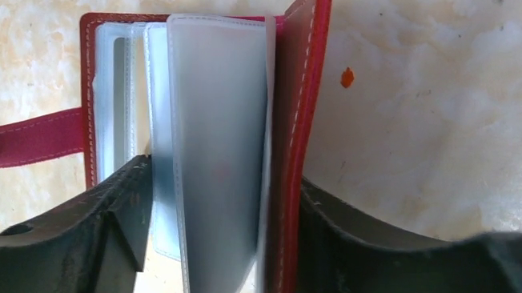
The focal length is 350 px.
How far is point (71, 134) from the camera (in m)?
0.148
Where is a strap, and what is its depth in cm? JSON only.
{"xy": [39, 139], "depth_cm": 14.0}
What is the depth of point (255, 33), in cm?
11.5
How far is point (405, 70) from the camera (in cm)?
11.9
